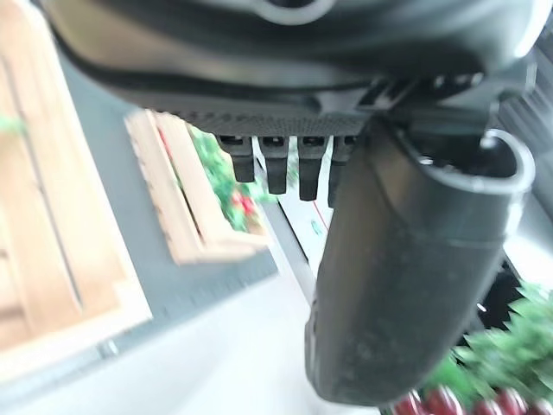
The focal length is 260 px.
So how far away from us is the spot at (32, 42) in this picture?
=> 285 mm.
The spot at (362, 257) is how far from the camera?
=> 64 mm.
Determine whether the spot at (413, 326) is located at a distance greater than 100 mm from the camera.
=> No.
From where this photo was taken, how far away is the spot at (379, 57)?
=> 45 mm.
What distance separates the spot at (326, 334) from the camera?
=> 86 mm.
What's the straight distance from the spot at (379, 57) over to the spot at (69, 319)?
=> 327 mm.
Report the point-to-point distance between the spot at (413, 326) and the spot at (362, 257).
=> 24 mm.
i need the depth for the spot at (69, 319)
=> 248 mm.
